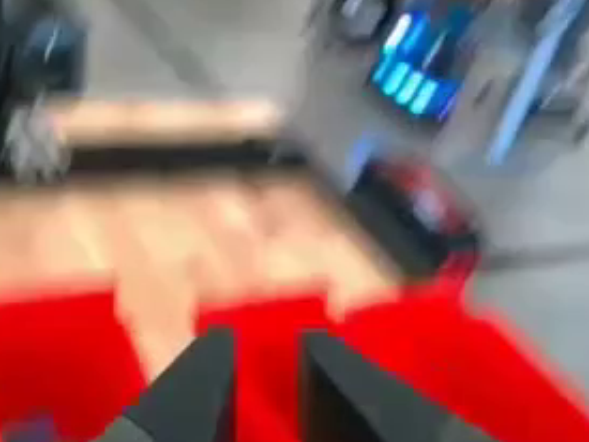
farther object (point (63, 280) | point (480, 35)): point (480, 35)
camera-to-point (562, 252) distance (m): 3.05
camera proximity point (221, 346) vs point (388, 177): point (221, 346)
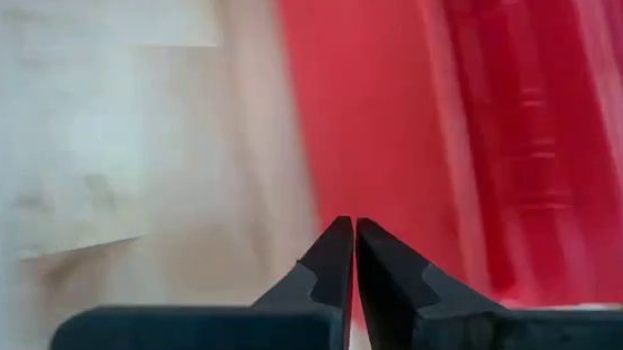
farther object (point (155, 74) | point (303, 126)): point (303, 126)
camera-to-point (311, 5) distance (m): 0.18
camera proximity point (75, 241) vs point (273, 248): point (75, 241)
